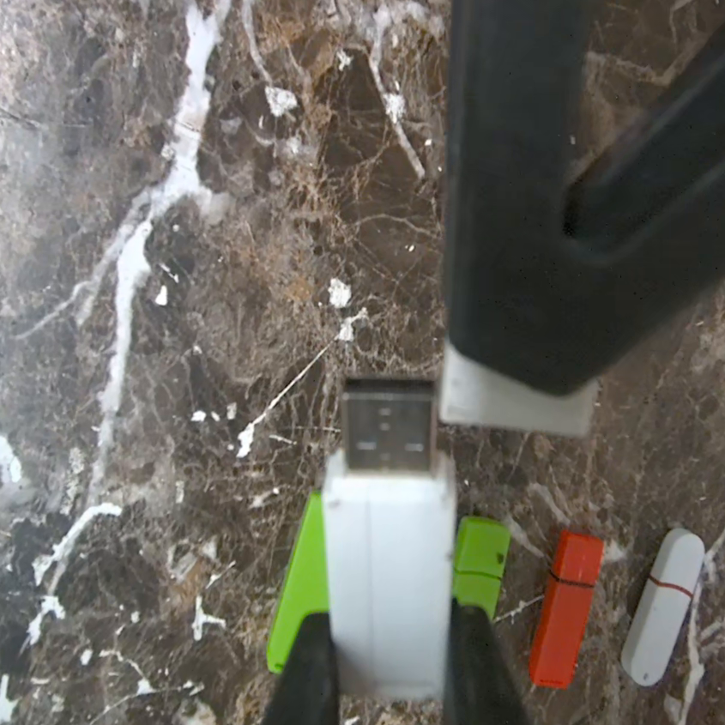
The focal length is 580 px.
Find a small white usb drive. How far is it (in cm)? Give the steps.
Position in the image: (388, 485)
Opposite edges: (325, 539), (454, 539)
Span in the image = 454 - 325 = 129 px
True span ≈ 1.8 cm
Distance = focal length × true span / span in the image = 580 × 1.8 / 129 = 8.1 cm
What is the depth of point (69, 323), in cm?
18.1
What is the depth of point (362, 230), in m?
0.202
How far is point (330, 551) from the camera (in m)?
0.082
